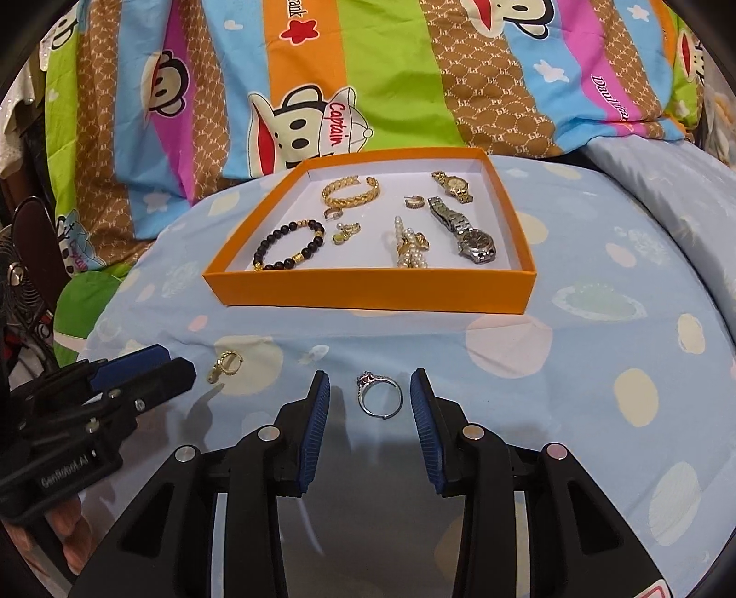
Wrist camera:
(1) How far does the camera sit from the spot at (225,468)? Round it.
Solution: 0.07 metres
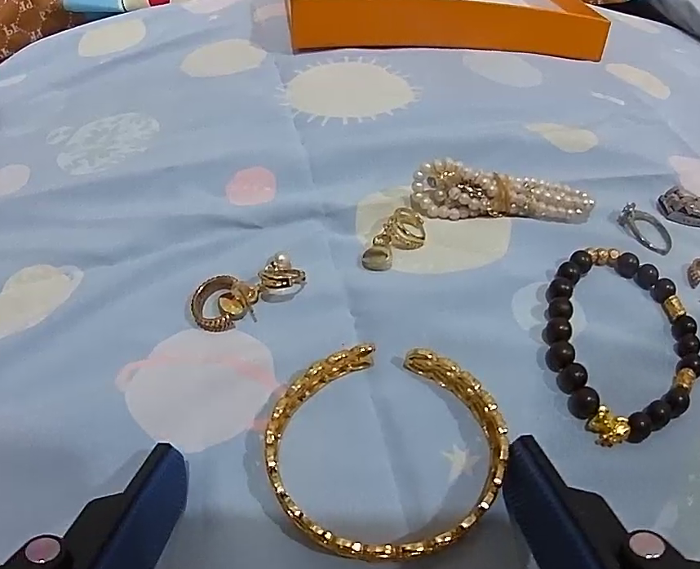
(2) How far does the camera sit from the spot at (538,309)? Round it.
Solution: 0.15 metres
